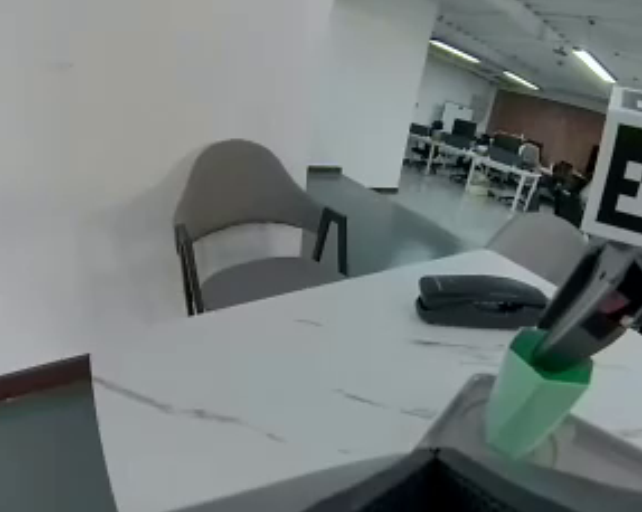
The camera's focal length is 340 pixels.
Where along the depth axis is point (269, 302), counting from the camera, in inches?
The camera is 16.6 inches from point (269, 302).
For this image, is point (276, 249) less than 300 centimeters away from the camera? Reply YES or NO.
YES.
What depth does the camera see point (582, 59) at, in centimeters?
I'd estimate 281.9 centimeters.
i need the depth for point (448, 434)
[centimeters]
Depth: 23.7 centimeters.
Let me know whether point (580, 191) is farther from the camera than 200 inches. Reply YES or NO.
NO.
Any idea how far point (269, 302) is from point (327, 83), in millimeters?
roughly 3992 millimeters
